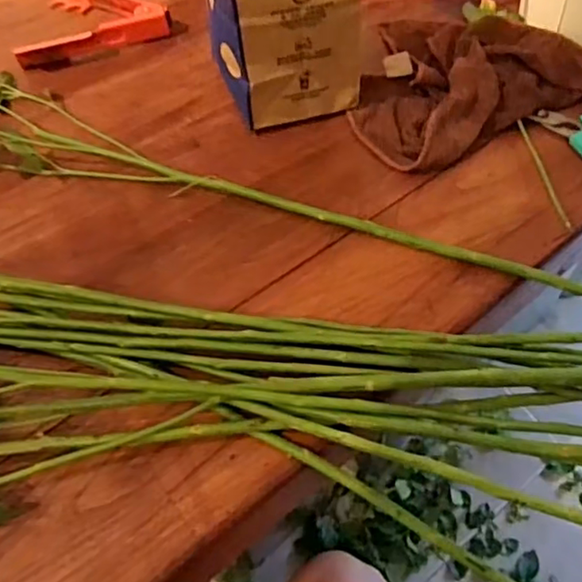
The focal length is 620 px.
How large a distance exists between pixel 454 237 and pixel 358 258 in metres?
0.074

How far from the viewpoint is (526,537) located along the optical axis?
1.030 metres

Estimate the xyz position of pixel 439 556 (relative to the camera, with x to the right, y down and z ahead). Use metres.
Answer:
(0.239, 0.411, 1.013)

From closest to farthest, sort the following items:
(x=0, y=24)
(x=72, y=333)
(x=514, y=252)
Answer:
(x=72, y=333) → (x=514, y=252) → (x=0, y=24)

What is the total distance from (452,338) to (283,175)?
195 millimetres

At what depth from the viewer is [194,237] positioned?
46.1cm

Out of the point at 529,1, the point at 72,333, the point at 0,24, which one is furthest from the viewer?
the point at 0,24

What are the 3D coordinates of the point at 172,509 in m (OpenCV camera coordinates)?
(-0.061, 0.114, 0.358)

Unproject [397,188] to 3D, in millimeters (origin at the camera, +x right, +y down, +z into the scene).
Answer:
(85, -82, 475)

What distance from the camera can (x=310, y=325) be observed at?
39.2 cm

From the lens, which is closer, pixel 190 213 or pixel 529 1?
pixel 190 213

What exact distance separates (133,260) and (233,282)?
74mm

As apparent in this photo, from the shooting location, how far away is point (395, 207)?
0.462 m

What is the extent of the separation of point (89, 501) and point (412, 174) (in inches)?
12.29

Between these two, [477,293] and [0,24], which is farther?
[0,24]

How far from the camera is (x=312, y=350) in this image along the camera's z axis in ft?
1.243

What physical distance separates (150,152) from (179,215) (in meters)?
0.071

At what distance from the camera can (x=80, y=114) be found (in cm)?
53.6

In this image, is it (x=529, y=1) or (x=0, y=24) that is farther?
(x=0, y=24)

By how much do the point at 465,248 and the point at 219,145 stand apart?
0.220 m

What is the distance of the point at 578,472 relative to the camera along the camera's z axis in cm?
106.8

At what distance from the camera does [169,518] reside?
0.355 meters

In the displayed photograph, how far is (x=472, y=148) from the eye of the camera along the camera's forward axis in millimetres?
489
